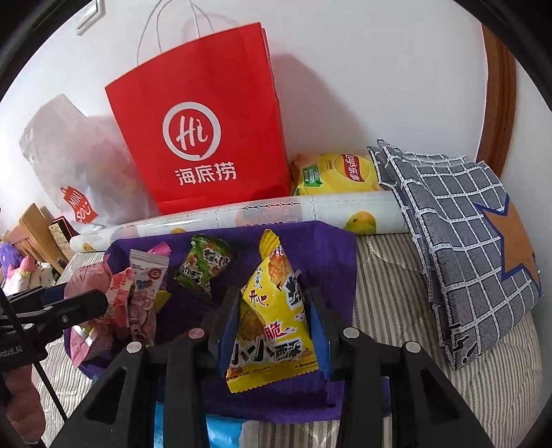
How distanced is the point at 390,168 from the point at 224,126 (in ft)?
0.699

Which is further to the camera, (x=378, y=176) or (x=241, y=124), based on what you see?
(x=378, y=176)

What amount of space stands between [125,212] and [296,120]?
0.338 m

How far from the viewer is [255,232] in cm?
25.9

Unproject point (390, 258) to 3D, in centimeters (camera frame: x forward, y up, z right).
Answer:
(23.9, -2.5, 14.9)

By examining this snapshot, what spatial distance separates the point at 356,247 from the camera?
236mm

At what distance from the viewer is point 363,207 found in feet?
0.810

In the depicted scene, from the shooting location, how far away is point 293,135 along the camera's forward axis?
335 millimetres

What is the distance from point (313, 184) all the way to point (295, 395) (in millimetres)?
264

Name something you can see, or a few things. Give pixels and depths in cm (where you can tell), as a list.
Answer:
- striped bed cover (488, 389)
- red paper bag (204, 131): 22.8 cm
- grey checked cushion (459, 234)
- yellow triangular packet (273, 317): 9.5 cm

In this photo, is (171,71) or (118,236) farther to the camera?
(118,236)

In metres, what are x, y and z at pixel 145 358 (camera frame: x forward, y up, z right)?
(0.060, -0.045, -0.048)

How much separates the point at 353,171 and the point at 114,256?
0.410 m

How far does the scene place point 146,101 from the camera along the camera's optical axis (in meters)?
0.191

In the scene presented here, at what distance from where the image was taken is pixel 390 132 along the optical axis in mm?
307

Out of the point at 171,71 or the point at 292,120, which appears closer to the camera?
the point at 171,71

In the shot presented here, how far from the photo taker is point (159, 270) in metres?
0.180

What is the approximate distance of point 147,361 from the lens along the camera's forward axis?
0.199 ft
